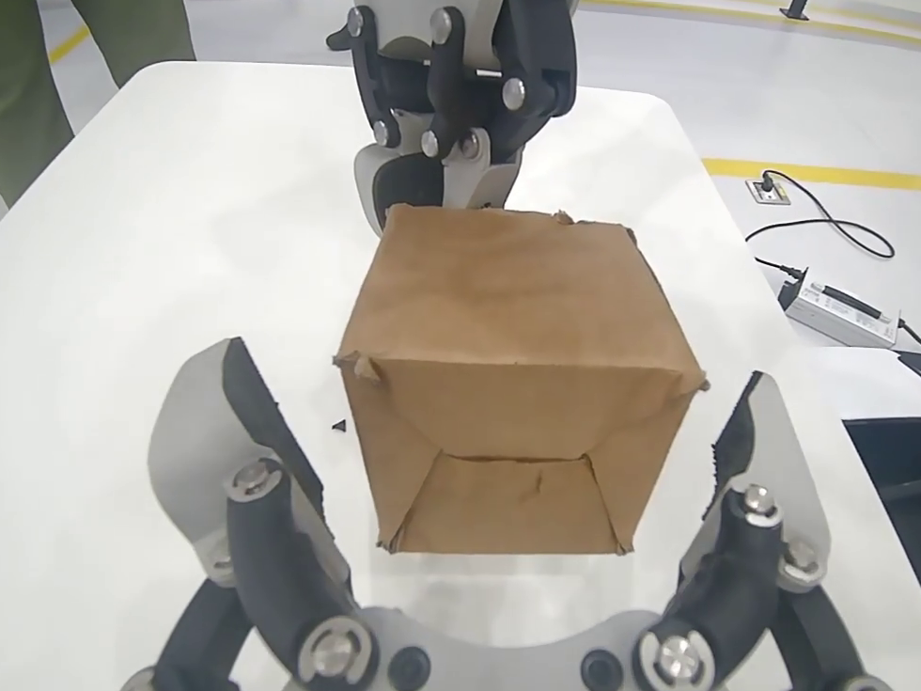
- camera to the power strip at (808, 299) distance pls
In cm, please. Just the number.
= 109.5
- To grasp the brown carton at (523, 375), what opening width is needed in cm? Just the number.
= 7.8
- How much does the power strip at (808, 299) measure along its longest side in cm? Just the number.
= 29.2
